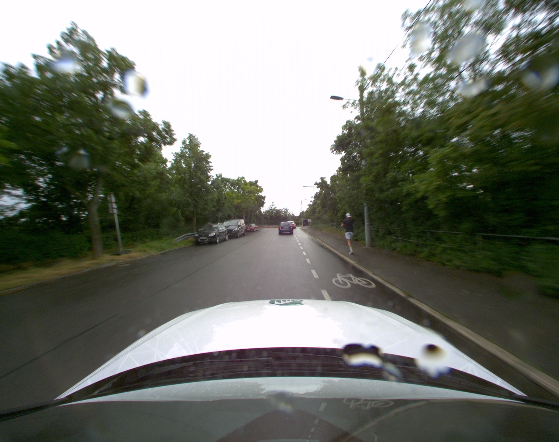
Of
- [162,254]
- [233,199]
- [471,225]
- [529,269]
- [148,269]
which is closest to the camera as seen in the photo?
[529,269]

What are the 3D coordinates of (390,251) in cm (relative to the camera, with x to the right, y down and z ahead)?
(484, 141, 946)

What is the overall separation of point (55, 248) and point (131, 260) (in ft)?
14.5

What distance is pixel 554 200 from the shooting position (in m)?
3.70

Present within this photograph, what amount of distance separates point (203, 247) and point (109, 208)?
18.0 feet

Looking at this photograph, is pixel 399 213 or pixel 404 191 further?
pixel 399 213

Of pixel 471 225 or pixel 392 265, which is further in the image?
pixel 392 265

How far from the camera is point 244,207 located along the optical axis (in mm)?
34529

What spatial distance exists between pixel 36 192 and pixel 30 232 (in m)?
2.44

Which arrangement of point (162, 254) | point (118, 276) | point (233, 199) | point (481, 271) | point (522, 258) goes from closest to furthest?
point (522, 258)
point (481, 271)
point (118, 276)
point (162, 254)
point (233, 199)

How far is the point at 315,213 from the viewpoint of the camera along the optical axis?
34.1 metres

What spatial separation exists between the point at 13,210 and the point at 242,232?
15.6m

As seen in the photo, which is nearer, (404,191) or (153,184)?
(404,191)

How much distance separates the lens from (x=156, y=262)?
860 cm

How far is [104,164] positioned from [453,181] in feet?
37.6

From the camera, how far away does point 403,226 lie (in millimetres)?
9002

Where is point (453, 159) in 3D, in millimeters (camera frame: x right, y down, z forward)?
(4277, -1498, 5262)

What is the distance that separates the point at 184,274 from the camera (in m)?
6.44

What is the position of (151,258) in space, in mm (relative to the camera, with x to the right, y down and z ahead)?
(-6433, 1852, 10222)

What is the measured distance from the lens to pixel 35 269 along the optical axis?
743 centimetres

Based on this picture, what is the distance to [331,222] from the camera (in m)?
26.2

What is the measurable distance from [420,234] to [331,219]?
18.7 m

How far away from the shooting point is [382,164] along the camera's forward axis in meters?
8.23
